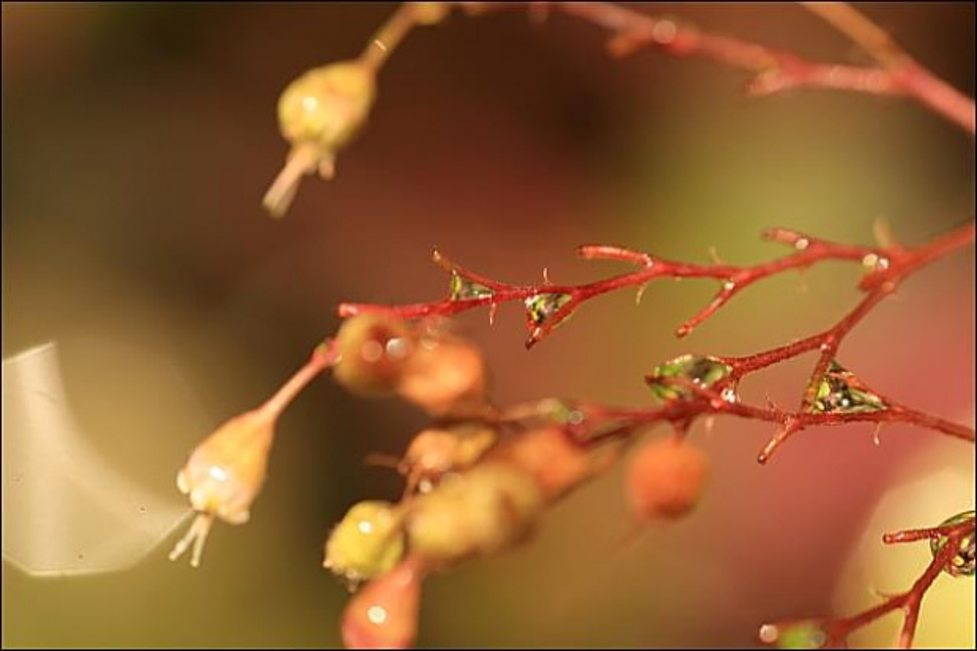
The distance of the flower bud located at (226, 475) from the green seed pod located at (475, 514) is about 1.1 centimetres.
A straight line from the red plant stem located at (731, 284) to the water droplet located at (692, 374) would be 0.5 centimetres long.
